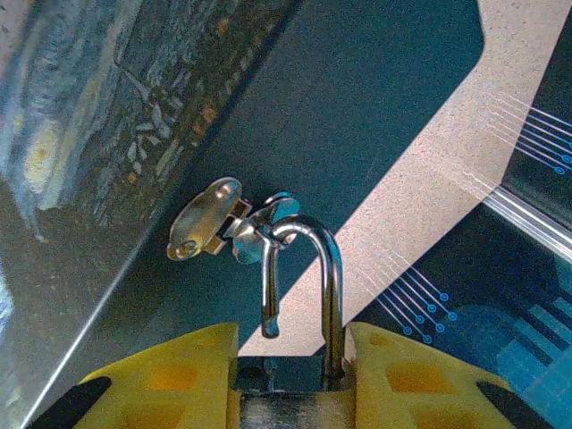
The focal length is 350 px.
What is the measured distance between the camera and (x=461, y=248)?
79.9 centimetres

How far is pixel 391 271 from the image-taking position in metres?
0.713

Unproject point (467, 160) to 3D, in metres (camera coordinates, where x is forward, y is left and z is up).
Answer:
(0.555, -0.292, 0.086)

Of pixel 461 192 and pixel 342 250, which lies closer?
pixel 342 250

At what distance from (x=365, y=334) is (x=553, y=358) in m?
0.801

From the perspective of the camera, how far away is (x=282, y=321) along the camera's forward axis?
504 millimetres

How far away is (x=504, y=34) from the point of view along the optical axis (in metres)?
0.366

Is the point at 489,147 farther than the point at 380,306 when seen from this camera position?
No

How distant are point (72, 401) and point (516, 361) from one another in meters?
0.831

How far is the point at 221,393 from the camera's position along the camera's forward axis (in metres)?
0.060

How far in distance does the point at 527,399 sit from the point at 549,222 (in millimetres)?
357

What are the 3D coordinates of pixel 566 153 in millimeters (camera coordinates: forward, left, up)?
(586, -477, 103)

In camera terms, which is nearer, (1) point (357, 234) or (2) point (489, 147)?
(1) point (357, 234)

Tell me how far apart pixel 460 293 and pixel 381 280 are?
0.200 m

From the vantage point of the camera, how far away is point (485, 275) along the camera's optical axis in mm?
759

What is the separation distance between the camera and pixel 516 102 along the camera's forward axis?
20.39 inches

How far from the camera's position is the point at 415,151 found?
0.420m

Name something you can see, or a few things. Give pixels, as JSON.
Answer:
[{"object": "box", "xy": [134, 116]}, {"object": "padlock", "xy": [332, 286]}]
